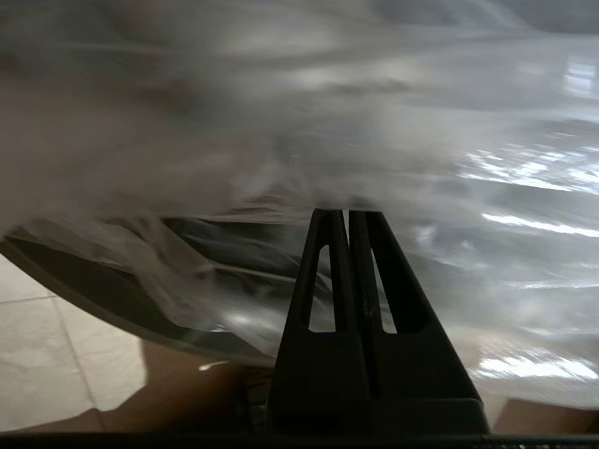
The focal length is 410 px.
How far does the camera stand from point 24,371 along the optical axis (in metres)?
0.487

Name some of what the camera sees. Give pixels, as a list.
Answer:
- thin transparent crinkly plastic bag [533,188]

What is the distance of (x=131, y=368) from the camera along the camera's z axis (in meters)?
0.530

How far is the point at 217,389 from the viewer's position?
0.599 meters

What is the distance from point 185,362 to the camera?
554mm

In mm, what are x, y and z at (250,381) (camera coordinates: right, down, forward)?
(-67, 207, 528)

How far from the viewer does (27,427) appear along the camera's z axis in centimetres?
53.9

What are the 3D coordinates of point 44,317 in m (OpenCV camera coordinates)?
(-0.290, 0.105, 0.455)

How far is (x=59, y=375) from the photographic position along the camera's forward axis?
0.505 metres

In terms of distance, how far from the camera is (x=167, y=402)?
58.4cm

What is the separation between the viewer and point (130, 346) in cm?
51.1
